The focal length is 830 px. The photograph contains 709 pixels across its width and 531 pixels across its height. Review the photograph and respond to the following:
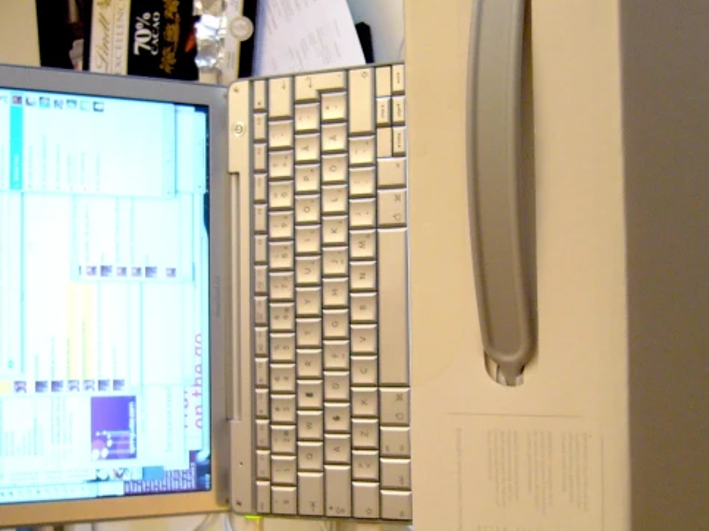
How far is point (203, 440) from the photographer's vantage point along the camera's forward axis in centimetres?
69

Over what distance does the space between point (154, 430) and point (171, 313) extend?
0.32 ft

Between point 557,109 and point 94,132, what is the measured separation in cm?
44

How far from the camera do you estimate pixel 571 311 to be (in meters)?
0.36

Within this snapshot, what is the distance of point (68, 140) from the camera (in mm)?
685

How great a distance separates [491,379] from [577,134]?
0.12m

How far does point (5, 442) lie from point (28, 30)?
0.60 meters

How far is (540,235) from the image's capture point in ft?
1.21

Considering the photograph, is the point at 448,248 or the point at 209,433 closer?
the point at 448,248

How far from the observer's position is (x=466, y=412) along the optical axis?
0.38m

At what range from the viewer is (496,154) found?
0.37 metres

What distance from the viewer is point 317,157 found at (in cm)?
67

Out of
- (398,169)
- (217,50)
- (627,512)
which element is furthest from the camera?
(217,50)

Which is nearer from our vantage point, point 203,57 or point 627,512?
point 627,512

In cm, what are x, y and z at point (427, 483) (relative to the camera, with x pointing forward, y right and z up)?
(39, 3, -10)

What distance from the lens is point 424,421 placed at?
392 millimetres

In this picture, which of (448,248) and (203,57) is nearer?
(448,248)

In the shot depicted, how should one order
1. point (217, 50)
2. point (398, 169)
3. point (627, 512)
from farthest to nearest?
point (217, 50)
point (398, 169)
point (627, 512)

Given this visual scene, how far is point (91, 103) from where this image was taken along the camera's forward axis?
0.69 m

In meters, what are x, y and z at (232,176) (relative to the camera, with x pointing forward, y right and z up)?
(0.70, -0.10, 0.07)

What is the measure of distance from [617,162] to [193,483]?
0.48 metres

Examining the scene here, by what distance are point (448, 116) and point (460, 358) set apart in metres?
0.11

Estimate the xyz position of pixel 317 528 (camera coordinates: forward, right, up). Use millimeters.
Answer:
(761, -34, -244)
